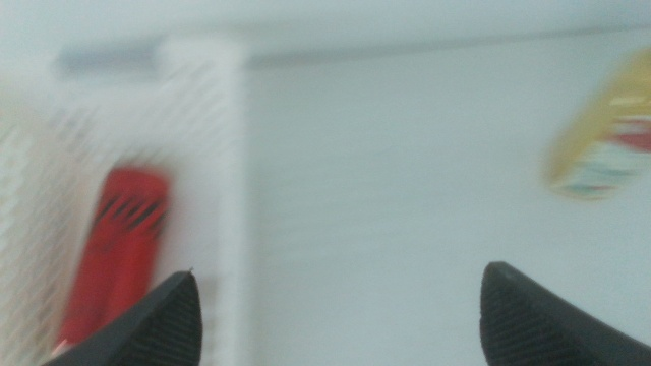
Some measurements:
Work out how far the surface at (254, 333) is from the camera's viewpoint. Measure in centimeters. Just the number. 37.4
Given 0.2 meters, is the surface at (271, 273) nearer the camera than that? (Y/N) N
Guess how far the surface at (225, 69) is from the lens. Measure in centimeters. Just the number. 33.8
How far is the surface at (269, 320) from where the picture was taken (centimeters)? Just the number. 37.9
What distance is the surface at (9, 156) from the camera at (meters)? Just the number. 0.311
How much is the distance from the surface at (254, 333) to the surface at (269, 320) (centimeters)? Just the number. 1.5
